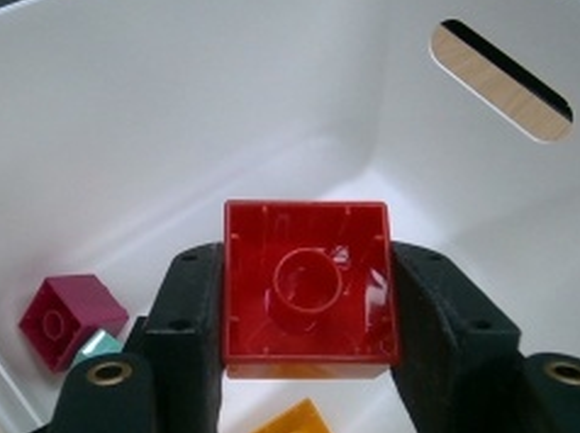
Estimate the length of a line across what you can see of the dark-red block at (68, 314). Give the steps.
Real span ≈ 4.0 cm
Edges: (29, 342), (105, 289)
Span in the image = √((105 − 29)² + (342 − 289)²) = 93 px
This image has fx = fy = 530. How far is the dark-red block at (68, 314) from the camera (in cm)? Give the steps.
Depth = focal length × real span / span in the image = 530 × 4.0 / 93 = 22.8 cm
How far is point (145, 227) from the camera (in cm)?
28.4
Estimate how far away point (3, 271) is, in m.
0.23
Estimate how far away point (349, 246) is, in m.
0.11
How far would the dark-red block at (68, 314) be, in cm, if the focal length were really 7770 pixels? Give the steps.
Depth = focal length × real span / span in the image = 7770 × 4.0 / 93 = 334.2 cm
